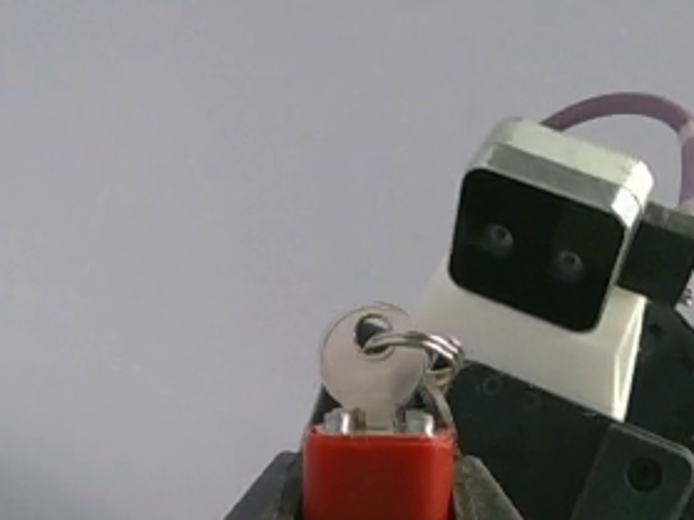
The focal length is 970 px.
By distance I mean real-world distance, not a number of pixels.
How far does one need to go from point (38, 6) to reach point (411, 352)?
58.7cm

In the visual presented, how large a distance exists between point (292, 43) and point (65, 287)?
0.735ft

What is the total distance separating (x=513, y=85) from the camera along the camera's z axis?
0.637 meters

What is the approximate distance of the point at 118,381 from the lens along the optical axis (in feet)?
2.223

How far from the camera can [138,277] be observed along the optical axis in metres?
0.668

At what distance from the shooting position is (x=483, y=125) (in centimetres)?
64.1

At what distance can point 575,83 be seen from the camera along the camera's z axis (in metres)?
0.634

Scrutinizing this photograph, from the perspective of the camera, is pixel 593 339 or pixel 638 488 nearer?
pixel 638 488

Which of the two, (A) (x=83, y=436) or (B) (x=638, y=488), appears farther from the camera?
(A) (x=83, y=436)

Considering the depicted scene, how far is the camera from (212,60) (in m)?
0.646

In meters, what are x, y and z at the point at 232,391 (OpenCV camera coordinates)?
(-0.079, 0.092, 0.675)

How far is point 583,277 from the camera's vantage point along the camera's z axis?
8.87 inches

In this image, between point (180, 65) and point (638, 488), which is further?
point (180, 65)

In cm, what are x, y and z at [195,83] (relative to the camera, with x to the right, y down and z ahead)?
(-9.8, -11.3, 64.9)

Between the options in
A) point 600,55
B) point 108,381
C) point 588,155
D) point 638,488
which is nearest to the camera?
point 638,488

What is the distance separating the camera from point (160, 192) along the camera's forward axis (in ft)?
2.164

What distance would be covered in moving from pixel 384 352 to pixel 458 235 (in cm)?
11.0

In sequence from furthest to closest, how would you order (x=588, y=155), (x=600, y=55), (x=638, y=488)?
(x=600, y=55), (x=588, y=155), (x=638, y=488)

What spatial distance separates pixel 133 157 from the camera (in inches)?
25.88

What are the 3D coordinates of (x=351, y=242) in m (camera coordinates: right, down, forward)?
(0.004, -0.011, 0.657)

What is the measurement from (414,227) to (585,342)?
422mm

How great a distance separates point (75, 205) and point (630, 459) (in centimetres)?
52.4
